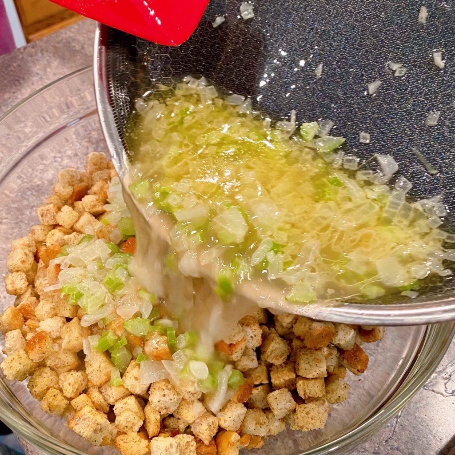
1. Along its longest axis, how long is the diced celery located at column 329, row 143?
Roughly 0.014 m.
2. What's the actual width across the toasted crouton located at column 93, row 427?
Roughly 0.014 m.
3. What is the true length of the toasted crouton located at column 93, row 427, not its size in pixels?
Roughly 0.022 m.
